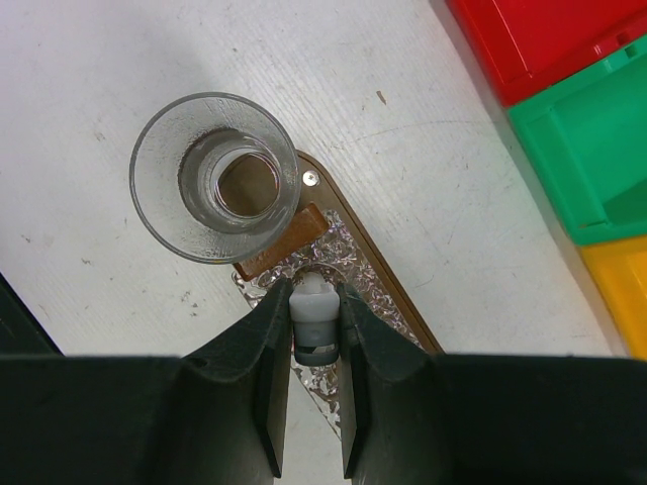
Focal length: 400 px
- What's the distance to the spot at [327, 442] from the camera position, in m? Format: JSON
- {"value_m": 0.348}
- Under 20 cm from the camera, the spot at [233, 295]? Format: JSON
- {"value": false}
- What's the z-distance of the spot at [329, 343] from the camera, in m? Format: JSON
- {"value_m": 0.115}
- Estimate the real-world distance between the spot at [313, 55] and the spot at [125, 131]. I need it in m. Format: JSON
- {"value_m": 0.166}
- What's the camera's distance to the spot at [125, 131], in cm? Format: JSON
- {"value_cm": 32.4}
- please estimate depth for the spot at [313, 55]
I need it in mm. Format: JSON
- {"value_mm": 319}
